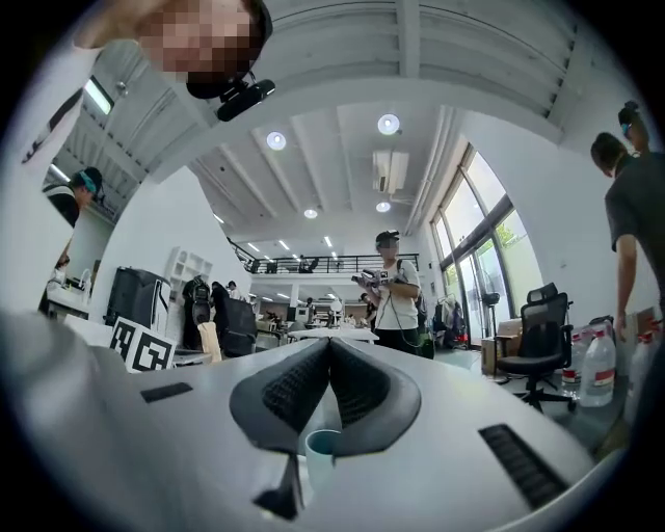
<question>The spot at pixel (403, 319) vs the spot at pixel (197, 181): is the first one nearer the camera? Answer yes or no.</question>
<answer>yes</answer>
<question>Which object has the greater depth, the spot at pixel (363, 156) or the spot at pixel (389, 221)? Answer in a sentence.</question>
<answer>That's the spot at pixel (389, 221).</answer>
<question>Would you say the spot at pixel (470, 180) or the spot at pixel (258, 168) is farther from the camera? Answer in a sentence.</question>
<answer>That would be the spot at pixel (258, 168).</answer>
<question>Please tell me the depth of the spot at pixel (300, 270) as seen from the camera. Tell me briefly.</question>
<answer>About 22.2 ft from the camera.</answer>
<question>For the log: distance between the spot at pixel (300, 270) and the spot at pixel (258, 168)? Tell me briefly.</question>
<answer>roughly 14.6 ft</answer>
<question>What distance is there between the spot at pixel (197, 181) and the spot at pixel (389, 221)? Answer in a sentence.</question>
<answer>It's about 22.2 ft.</answer>
